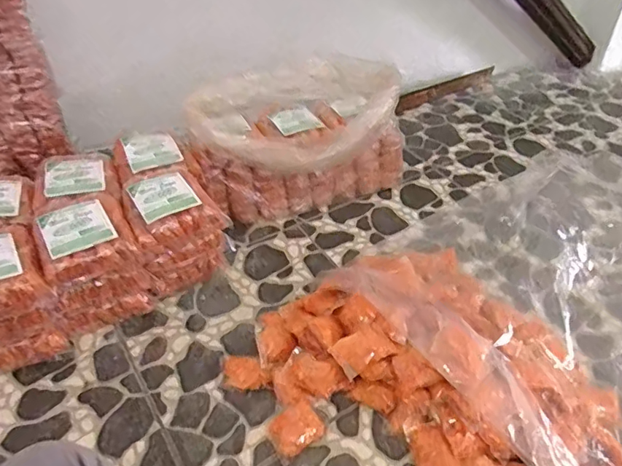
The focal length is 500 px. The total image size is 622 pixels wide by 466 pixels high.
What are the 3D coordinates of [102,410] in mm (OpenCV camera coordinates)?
(-307, 261, 751)

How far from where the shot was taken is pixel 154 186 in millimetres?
841

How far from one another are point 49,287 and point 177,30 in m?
0.781

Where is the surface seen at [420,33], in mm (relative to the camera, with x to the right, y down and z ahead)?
(321, -587, 1470)

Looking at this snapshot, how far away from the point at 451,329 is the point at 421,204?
1.517ft

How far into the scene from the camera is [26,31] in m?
0.900

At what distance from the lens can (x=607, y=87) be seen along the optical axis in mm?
1599

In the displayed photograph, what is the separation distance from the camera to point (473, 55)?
5.172 feet

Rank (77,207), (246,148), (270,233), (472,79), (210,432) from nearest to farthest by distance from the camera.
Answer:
(210,432)
(77,207)
(246,148)
(270,233)
(472,79)

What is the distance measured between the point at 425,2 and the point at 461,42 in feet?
0.613

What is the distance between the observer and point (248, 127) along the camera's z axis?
99.8 centimetres

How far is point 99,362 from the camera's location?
2.666ft

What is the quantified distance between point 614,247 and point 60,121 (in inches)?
44.42

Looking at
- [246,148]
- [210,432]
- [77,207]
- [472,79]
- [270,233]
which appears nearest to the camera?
[210,432]

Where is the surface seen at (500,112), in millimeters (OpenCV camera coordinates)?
(558, -355, 1469)

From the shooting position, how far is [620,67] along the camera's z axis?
1.689 metres

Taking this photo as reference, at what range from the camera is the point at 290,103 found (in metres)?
1.072

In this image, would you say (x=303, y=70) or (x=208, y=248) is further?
(x=303, y=70)

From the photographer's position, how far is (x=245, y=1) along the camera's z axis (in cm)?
129.2

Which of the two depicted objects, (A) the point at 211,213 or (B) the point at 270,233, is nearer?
(A) the point at 211,213

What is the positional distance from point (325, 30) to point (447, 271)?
32.34 inches

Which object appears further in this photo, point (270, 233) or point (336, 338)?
point (270, 233)

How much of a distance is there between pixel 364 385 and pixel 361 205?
0.482m
